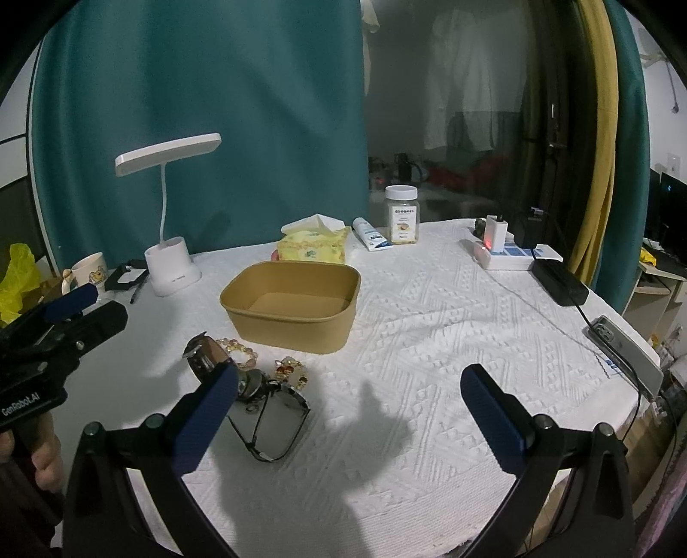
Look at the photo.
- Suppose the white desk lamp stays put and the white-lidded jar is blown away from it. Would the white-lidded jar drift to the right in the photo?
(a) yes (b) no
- (a)
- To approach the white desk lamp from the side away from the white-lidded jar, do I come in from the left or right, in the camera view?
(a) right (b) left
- (b)
